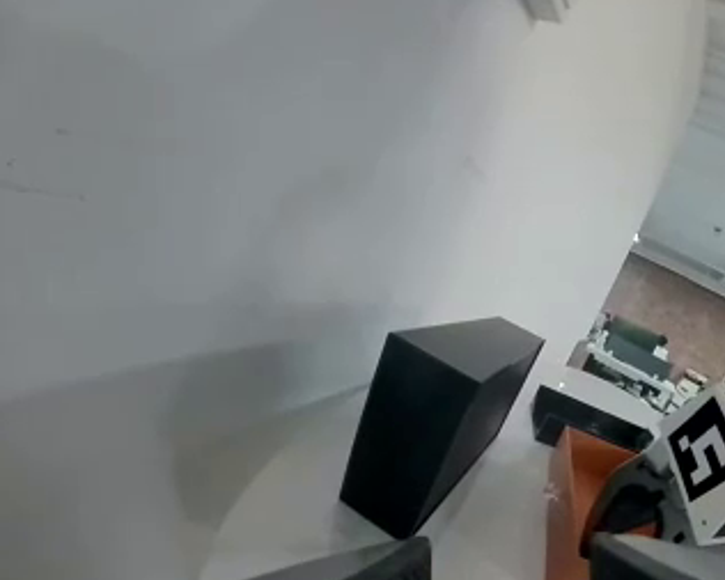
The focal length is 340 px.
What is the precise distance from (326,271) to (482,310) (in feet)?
1.296

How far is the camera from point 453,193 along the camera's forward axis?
0.458 m

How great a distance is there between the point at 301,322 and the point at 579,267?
102.7cm

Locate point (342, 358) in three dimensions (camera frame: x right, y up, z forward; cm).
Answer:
(-2.6, -8.4, 44.0)

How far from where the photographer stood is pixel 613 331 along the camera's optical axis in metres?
2.834

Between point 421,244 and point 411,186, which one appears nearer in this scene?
point 411,186

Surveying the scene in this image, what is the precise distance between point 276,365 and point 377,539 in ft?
0.677

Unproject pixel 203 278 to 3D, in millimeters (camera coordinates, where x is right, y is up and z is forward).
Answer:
(-128, 12, 295)

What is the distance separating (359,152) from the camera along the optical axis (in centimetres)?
34.6

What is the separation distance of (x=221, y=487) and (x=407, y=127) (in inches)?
14.69

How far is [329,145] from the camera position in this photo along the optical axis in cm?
32.4

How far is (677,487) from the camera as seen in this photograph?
137mm

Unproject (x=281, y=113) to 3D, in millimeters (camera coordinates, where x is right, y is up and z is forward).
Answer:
(-69, 137, 285)

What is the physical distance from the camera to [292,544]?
0.695 feet

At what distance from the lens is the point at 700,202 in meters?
2.269

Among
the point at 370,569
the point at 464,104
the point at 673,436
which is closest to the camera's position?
the point at 370,569

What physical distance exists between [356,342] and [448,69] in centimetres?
33.2

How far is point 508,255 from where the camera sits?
0.637m

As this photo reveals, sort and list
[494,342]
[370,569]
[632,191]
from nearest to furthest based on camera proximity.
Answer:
[370,569], [494,342], [632,191]

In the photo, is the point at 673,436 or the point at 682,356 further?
the point at 682,356

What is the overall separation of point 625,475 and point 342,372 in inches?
13.64

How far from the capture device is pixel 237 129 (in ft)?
0.883

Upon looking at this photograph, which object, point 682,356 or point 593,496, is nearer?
point 593,496
